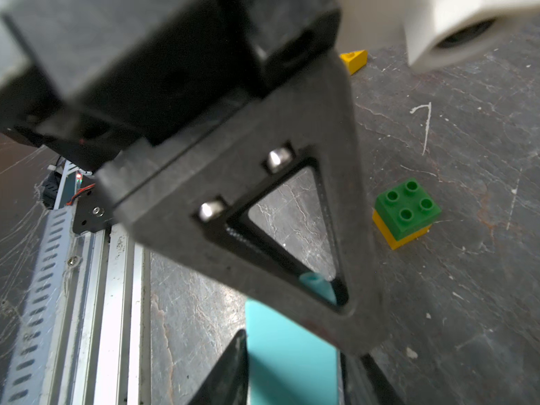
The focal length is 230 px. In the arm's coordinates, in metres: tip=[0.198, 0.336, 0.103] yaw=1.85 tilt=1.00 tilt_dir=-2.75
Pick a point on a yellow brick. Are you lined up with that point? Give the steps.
Yellow brick: at (355, 59)
Going straight down, the gripper lands at: (299, 339)
Gap right in the picture ≈ 0.058 m
Gap up in the picture ≈ 0.290 m
Picture right, in the arm's axes = (cos(yaw), sin(yaw)) = (cos(1.85), sin(1.85)) = (-0.276, 0.961)
Picture up, in the arm's axes = (-sin(yaw), cos(yaw)) = (-0.961, -0.276)
Move = gap right × picture right + gap up × picture up = 0.058 × (-0.276, 0.961) + 0.290 × (-0.961, -0.276) = (-0.295, -0.024) m
New position = tip + move = (0.198, 0.336) + (-0.295, -0.024) = (-0.097, 0.312) m
Distance to move = √((-0.295)² + (-0.024)²) = 0.296 m
Lined up (within 0.02 m)? 0.296 ≥ 0.02, so no
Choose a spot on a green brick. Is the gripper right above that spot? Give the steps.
Green brick: at (408, 210)
Going straight down, the gripper lands at: (299, 339)
Gap right in the picture ≈ 0.070 m
Gap up in the picture ≈ 0.078 m
Picture right, in the arm's axes = (cos(yaw), sin(yaw)) = (cos(1.85), sin(1.85)) = (-0.276, 0.961)
Picture up, in the arm's axes = (-sin(yaw), cos(yaw)) = (-0.961, -0.276)
Move = gap right × picture right + gap up × picture up = 0.070 × (-0.276, 0.961) + 0.078 × (-0.961, -0.276) = (-0.094, 0.046) m
New position = tip + move = (0.198, 0.336) + (-0.094, 0.046) = (0.104, 0.382) m
Distance to move = √((-0.094)² + 0.046²) = 0.105 m
Lined up (within 0.02 m)? 0.105 ≥ 0.02, so no
